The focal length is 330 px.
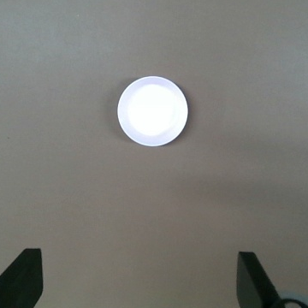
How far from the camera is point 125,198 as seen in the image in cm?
63.9

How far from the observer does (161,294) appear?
67.5 cm

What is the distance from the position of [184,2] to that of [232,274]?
1.728 feet

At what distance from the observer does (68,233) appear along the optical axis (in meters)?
0.65

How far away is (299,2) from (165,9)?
0.24m

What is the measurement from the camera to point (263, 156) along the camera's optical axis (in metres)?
0.62

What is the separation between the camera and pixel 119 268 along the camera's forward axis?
66.6 centimetres

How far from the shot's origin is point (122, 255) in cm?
66.1

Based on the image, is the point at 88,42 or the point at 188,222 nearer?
the point at 88,42

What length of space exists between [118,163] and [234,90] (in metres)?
0.25

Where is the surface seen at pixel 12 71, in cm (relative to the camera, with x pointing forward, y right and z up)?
(59.6, -25.5, 14.9)

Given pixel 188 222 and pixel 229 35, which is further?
pixel 188 222

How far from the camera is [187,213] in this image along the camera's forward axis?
643mm

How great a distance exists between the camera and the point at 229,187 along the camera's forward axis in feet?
2.08

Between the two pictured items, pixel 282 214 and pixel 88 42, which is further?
pixel 282 214

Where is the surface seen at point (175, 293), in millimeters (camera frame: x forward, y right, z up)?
(674, 43, -283)

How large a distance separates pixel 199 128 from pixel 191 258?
0.26 metres

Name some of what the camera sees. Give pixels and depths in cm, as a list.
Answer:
- white bowl [152, 110]: 60.7 cm
